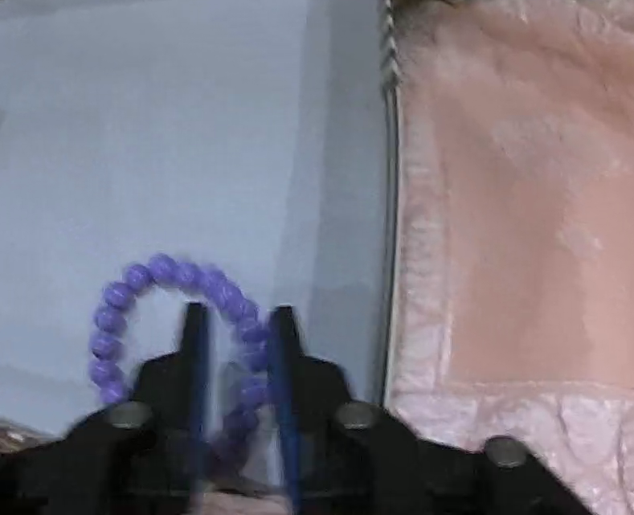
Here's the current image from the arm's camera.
Is the surface at column 542, row 163 in excess of 35cm from the lens?

No.

How far from the camera would you say the surface at column 41, row 217 is, in centimetres? No need to be exact.

18cm.

Camera distance of the surface at column 435, row 284, in centimetres? No need to be exact.

16cm.

What's the depth to the surface at column 153, row 300, in centimetres? No need to be exact.

16cm.

How distant is the surface at column 435, row 284 from the surface at column 43, row 292, in centimetres? No need to be exact.

14cm.

So how far away from us is the surface at column 600, row 157 in this picture, in centimetres? No need to be exact.

18cm.

Quick one: depth of the surface at column 43, row 292, in centimetres? No need to be exact.

16cm.

